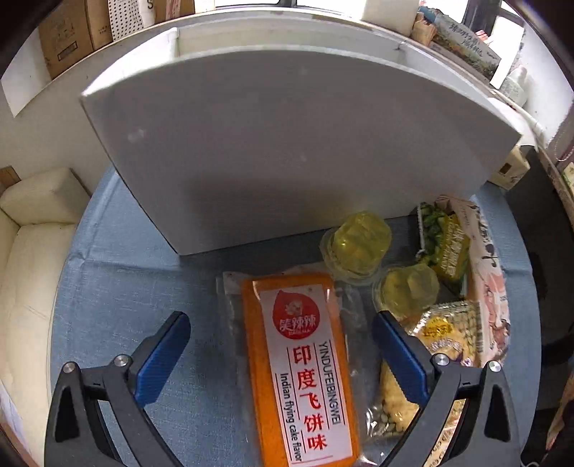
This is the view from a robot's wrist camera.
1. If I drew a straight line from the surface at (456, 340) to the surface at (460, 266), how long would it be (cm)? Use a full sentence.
The Euclidean distance from the surface at (456, 340) to the surface at (460, 266) measures 5.4 cm.
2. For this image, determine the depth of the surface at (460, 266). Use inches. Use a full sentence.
Measured from the camera, the surface at (460, 266) is 4.9 in away.
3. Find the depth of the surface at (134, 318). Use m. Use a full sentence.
Seen from the camera, the surface at (134, 318) lies at a depth of 0.120 m.
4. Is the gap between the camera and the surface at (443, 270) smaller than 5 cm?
no
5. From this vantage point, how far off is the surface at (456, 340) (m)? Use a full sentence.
The depth of the surface at (456, 340) is 0.107 m.
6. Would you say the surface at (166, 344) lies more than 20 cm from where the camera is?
no
